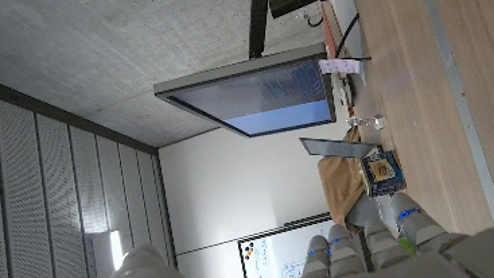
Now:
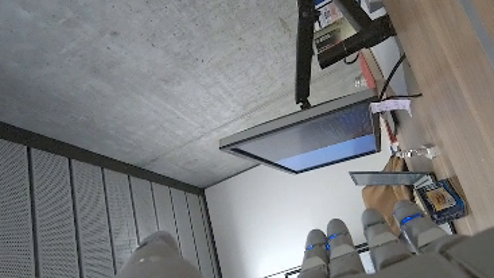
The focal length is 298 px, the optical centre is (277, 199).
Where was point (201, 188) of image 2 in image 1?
[154, 147]
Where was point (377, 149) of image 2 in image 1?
[332, 118]
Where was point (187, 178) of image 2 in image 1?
[138, 135]
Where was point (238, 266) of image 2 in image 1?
[192, 232]
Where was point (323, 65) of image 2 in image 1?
[276, 13]
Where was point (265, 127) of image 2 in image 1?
[210, 74]
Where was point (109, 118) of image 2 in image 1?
[41, 54]
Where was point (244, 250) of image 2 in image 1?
[198, 215]
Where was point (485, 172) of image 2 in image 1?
[417, 137]
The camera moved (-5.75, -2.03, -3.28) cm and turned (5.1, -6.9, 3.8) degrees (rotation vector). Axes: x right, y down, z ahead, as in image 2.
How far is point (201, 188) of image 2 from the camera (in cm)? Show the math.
Same point in image 1: (154, 147)
Lens distortion: small
Without the rotation = (154, 147) rotated by (-5.1, 6.9, -3.8) degrees = (193, 182)
Shift in x = 193 − 201 = -8 px, too small to triangulate
Depth ≈ 270.8 cm
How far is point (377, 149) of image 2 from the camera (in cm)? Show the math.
Same point in image 1: (332, 118)
Lens distortion: small, but non-square pixels can throw off triangulation
Depth ≈ 113.2 cm
